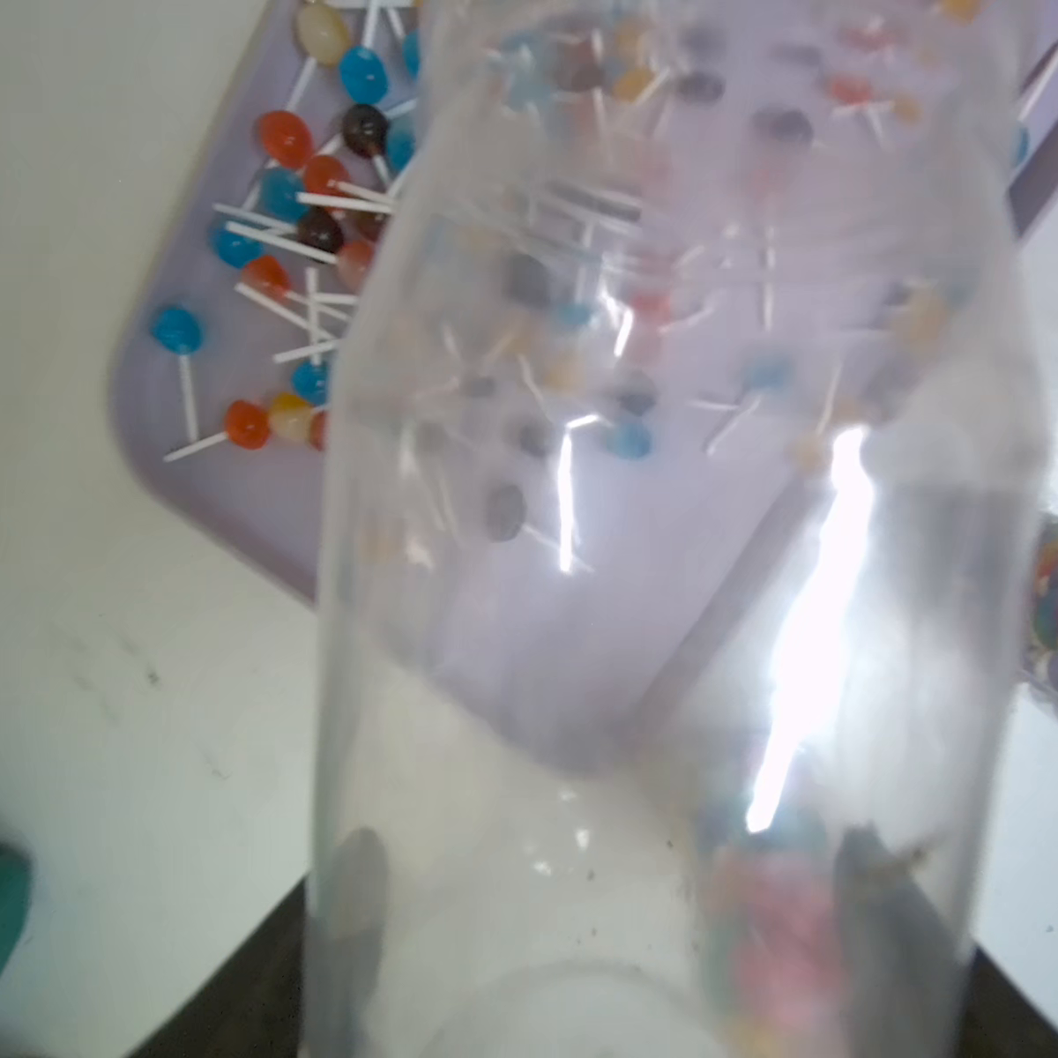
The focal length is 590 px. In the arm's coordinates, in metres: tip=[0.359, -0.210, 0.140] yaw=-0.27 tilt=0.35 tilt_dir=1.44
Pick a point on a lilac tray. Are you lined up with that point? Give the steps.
Lilac tray: pixel (240, 494)
Going straight down, the gripper lands at: (628, 627)
Offset right in the picture ≈ -0.142 m
Offset up in the picture ≈ 0.046 m
Picture right, in the arm's axes = (cos(yaw), sin(yaw)) = (cos(-0.27), sin(-0.27)) = (0.964, -0.267)
Picture up, in the arm's axes = (-sin(yaw), cos(yaw)) = (0.267, 0.964)
Move = offset right · picture right + offset up · picture up = -0.142 · (0.964, -0.267) + 0.046 · (0.267, 0.964) = (-0.125, 0.082) m
New position = tip + move = (0.359, -0.210) + (-0.125, 0.082) = (0.234, -0.128) m
Length of the move = √((-0.125)² + 0.082²) = 0.149 m
Lined up (within 0.02 m)? 0.149 ≥ 0.02, so no
